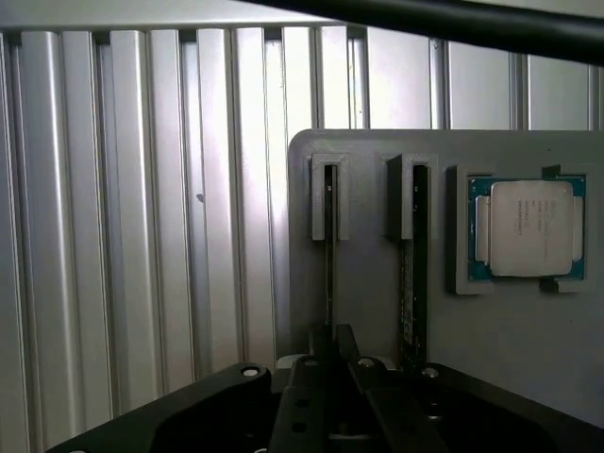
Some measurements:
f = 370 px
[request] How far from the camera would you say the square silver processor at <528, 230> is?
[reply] Seen from the camera, the square silver processor at <528, 230> lies at a depth of 16.1 centimetres.
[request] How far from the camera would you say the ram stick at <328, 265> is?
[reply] Seen from the camera, the ram stick at <328, 265> lies at a depth of 16.8 centimetres.
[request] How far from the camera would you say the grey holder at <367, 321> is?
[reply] Seen from the camera, the grey holder at <367, 321> lies at a depth of 17.3 centimetres.
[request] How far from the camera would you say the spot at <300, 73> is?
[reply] Seen from the camera, the spot at <300, 73> lies at a depth of 17.7 centimetres.
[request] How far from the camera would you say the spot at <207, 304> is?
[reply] Seen from the camera, the spot at <207, 304> lies at a depth of 18.2 centimetres.
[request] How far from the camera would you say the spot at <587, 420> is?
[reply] Seen from the camera, the spot at <587, 420> lies at a depth of 18.0 centimetres.
